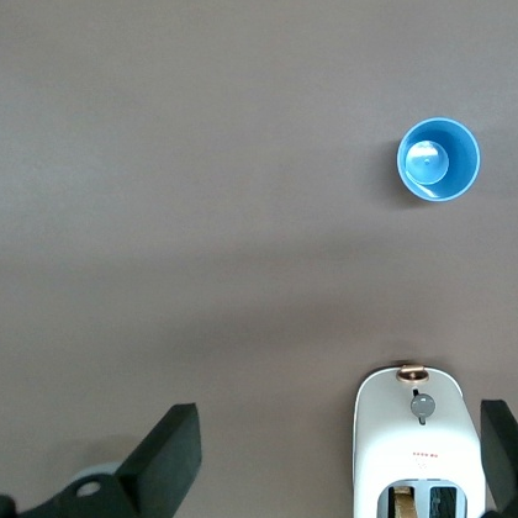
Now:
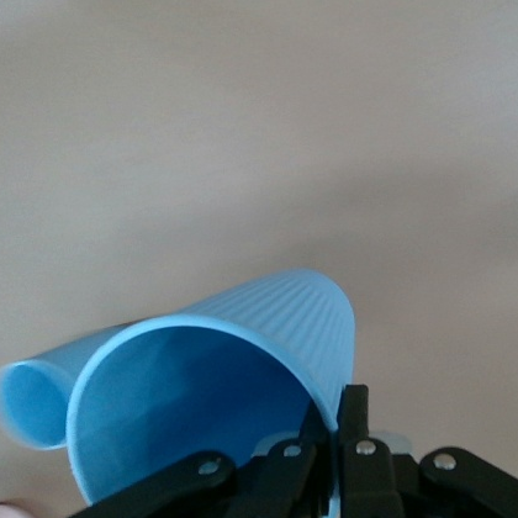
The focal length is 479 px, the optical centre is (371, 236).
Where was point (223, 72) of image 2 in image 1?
[16, 62]
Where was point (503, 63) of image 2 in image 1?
[211, 93]
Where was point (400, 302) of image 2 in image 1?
[130, 247]
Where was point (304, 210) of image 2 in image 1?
[66, 171]
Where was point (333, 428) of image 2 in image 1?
on the gripper
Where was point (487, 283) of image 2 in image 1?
[191, 239]
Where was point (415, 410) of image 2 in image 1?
[134, 330]
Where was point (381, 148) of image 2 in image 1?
[126, 136]
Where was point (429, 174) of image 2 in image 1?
[158, 158]
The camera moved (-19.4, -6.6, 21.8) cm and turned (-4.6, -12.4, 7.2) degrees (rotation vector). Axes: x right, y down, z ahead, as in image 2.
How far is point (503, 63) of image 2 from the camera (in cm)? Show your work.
Same point in image 1: (211, 93)
Lens distortion: small
Without the rotation = (211, 93) rotated by (4.6, 12.4, -7.2) degrees = (299, 73)
Disparity in x = 299 − 503 = -204 px
Pixels from centre = 299 − 371 = -72 px
Depth = (focal length × move right − pixels from centre × move ahead) ÷ disparity = (479 × (-19.4) − (-72) × 21.8) ÷ (-204) = (-9292.6 − (-1569.6)) ÷ (-204) = -7723 ÷ (-204) = 37.9 cm
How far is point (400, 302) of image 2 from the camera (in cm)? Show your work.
Same point in image 1: (130, 247)
Lens distortion: small
Without the rotation = (130, 247) rotated by (4.6, 12.4, -7.2) degrees = (249, 231)
Disparity in x = 249 − 400 = -151 px
Pixels from centre = 249 − 371 = -122 px
Depth = (focal length × move right − pixels from centre × move ahead) ÷ disparity = (479 × (-19.4) − (-122) × 21.8) ÷ (-151) = (-9292.6 − (-2659.6)) ÷ (-151) = -6633 ÷ (-151) = 43.9 cm
